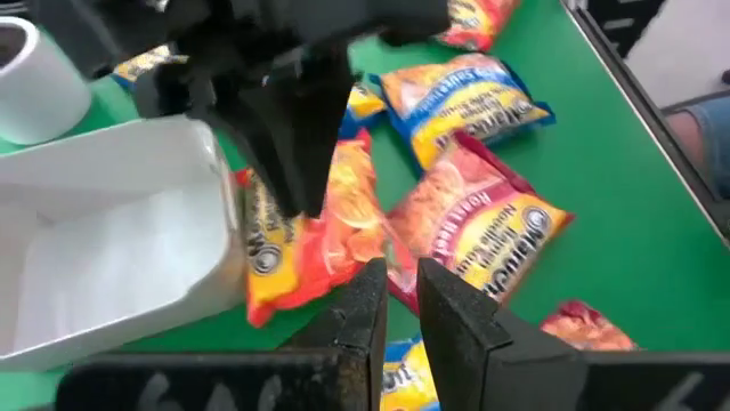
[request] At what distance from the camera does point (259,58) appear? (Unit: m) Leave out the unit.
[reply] 0.17
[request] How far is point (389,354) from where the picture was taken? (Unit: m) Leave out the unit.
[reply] 0.23
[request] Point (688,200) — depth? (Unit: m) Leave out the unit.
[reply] 0.31
